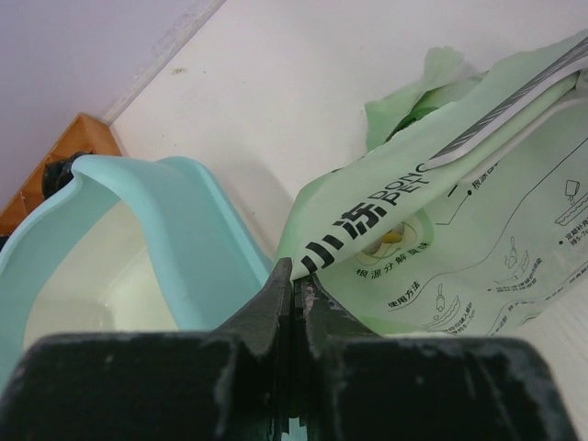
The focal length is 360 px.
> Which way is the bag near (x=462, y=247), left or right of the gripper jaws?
Right.
